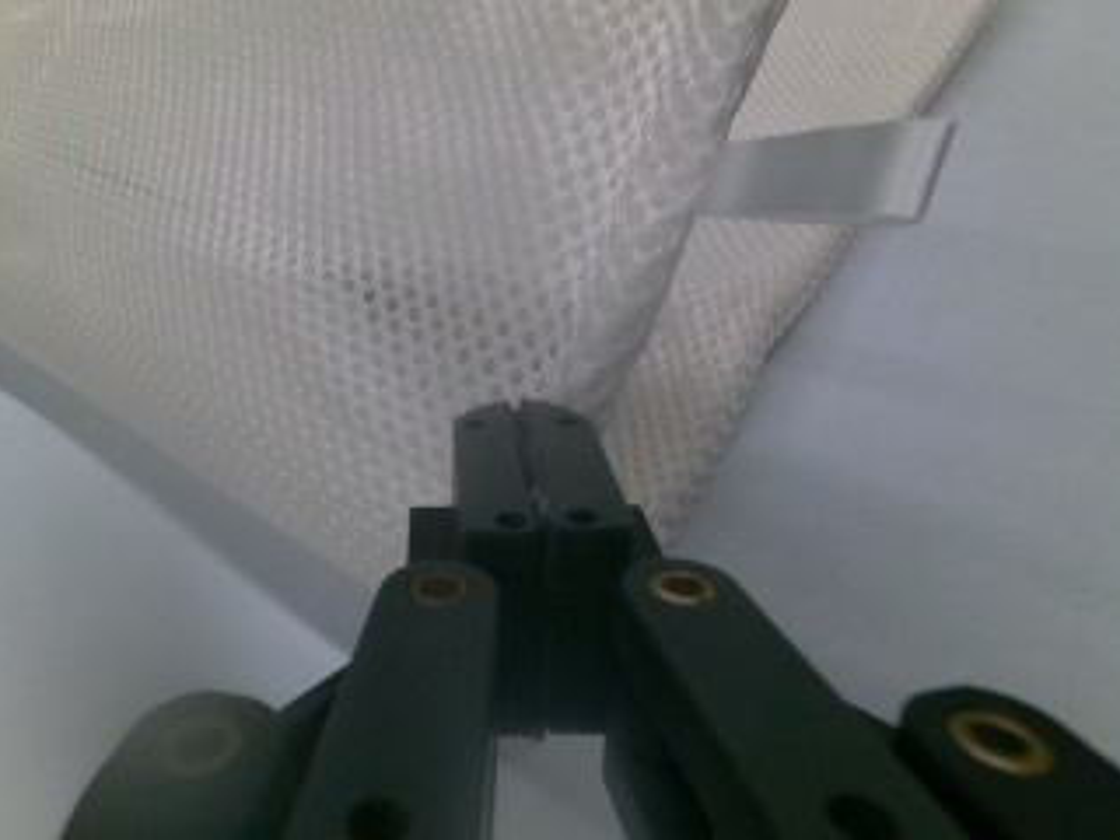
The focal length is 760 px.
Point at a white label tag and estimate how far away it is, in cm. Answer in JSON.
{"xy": [827, 169], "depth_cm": 11.2}
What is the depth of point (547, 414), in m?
0.108
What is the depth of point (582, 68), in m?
0.138
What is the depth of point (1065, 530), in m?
0.143
